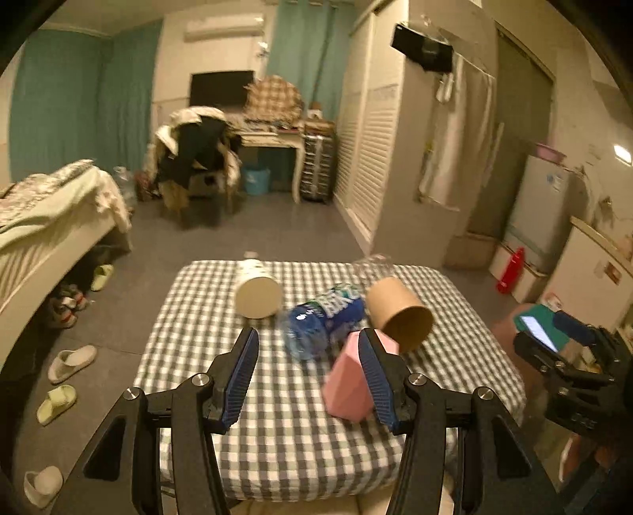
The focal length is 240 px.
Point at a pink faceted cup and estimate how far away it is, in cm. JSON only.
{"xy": [350, 386], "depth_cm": 20.7}
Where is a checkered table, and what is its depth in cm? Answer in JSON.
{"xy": [285, 456], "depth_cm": 19.0}
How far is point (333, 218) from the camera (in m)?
2.161
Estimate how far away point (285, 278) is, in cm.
44.7
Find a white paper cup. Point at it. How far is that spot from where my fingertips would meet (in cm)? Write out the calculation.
Where the fingertips would meet: at (307, 334), depth ≈ 13.1 cm
White paper cup: at (259, 295), depth ≈ 33.6 cm
Forward = object depth − fingertip depth = 33.6 − 13.1 = 20.5 cm
Right of the fingertips ≈ -6.7 cm
Down from the fingertips ≈ 0.0 cm
Straight-line distance = √(forward² + right² + down²) = √(20.5² + (-6.7)² + 0.0²) = 21.6 cm
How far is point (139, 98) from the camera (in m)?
1.887
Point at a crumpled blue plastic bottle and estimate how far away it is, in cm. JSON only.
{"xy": [323, 321], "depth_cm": 27.8}
